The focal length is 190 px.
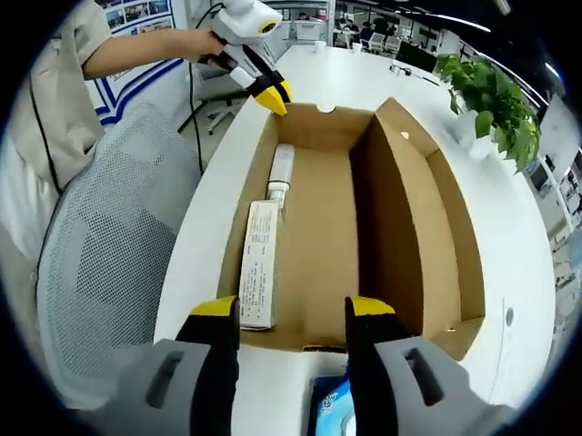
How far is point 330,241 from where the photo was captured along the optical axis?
22.8 centimetres

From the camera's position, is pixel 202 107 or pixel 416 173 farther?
pixel 202 107

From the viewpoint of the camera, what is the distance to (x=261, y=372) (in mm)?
152

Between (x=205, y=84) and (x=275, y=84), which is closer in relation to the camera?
(x=275, y=84)

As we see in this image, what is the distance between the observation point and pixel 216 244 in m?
0.232

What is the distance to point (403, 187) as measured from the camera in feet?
0.540

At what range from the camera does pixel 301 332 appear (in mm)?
174

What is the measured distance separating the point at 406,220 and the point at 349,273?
91 millimetres

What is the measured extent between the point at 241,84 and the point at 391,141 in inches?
8.07

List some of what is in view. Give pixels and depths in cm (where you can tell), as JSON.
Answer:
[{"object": "grey mesh chair", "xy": [100, 246]}, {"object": "blue wipes pack", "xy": [332, 404]}, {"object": "packet", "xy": [260, 263], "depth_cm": 15.5}, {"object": "tube", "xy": [280, 169], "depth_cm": 25.4}]

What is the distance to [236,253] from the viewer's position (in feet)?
0.513

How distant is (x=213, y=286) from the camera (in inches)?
8.03

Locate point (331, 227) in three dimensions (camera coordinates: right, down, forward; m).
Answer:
(0.050, 0.016, 0.237)

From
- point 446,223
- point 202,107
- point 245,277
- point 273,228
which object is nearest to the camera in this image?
point 245,277

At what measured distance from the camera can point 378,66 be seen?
2.336 feet

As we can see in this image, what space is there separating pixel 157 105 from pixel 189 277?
181.9 cm

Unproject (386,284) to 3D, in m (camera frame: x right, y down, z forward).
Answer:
(0.094, 0.069, 0.164)

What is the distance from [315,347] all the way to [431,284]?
0.109m
